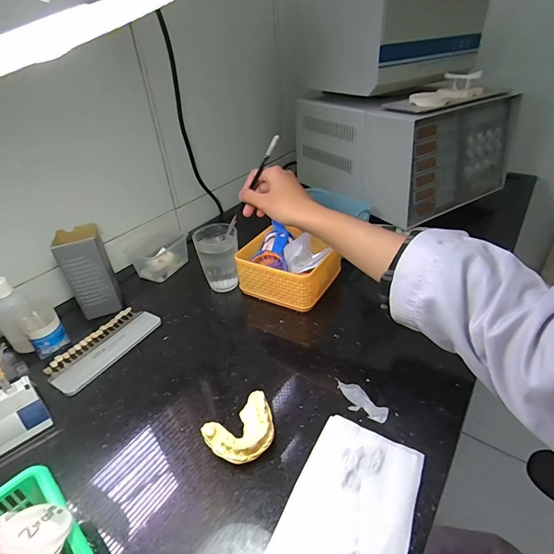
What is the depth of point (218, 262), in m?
0.53
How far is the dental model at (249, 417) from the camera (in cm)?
34.8
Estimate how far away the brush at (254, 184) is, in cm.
49.9
